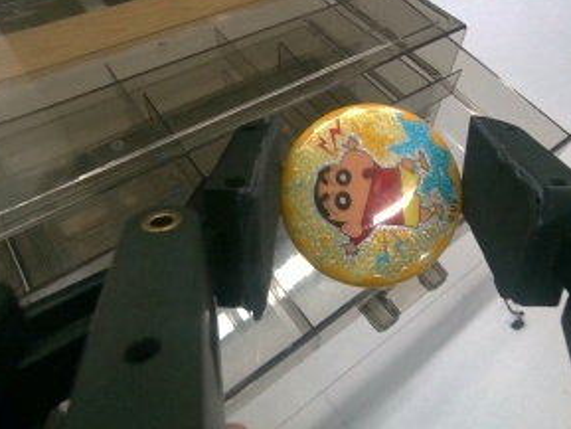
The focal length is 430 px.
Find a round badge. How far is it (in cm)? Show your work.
Position in the image: (370, 176)
Edges: (371, 103), (371, 285)
Apparent span = 285 - 103 = 182 px
True span: about 4.5 cm
Distance = focal length * true span / apparent span = 430 * 4.5 / 182 = 10.6 cm
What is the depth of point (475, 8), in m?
0.432
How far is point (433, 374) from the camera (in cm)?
21.5
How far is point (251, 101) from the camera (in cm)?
17.5
